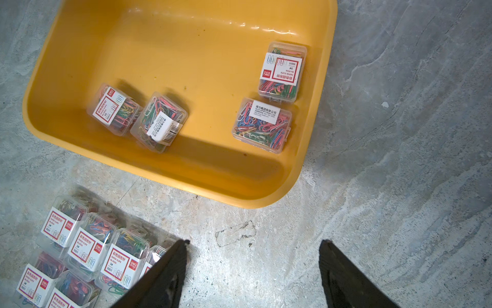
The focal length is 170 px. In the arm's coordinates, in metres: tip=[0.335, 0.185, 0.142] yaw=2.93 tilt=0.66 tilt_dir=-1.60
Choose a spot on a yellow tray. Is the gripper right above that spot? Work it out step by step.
Yellow tray: pixel (187, 49)
Going straight down, the gripper lands at: (264, 213)
Gap right in the image ≈ -0.122 m
Gap up in the image ≈ 0.231 m
Image right, in the arm's axes = (cos(yaw), sin(yaw)) = (cos(2.93), sin(2.93)) = (-0.978, 0.210)
Image up, in the arm's axes = (-sin(yaw), cos(yaw)) = (-0.210, -0.978)
Move = gap right × image right + gap up × image up = -0.122 × (-0.978, 0.210) + 0.231 × (-0.210, -0.978) = (0.071, -0.252) m
Goal = tip + move = (0.335, 0.185) + (0.071, -0.252) = (0.406, -0.067) m
Length of the move = √(0.071² + (-0.252)²) = 0.262 m
Lined up (within 0.02 m)? 0.262 ≥ 0.02, so no
